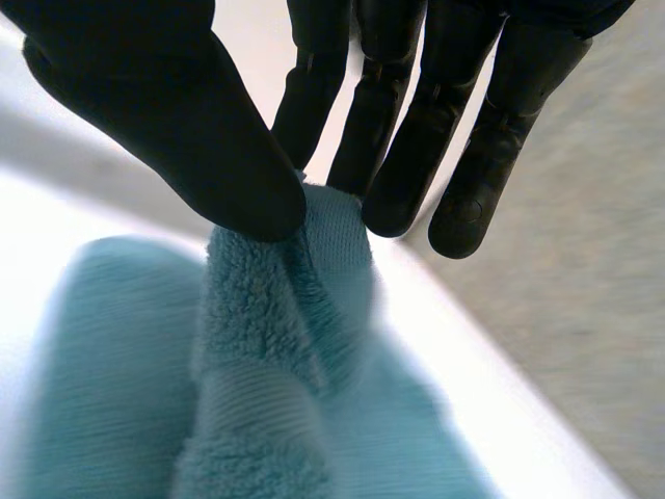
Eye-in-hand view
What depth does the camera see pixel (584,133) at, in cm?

64.2

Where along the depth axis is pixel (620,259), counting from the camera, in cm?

54.8

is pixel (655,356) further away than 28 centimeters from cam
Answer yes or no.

Yes.

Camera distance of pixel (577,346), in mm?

552

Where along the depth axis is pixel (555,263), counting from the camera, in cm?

60.9

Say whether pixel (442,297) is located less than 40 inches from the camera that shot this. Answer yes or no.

Yes.

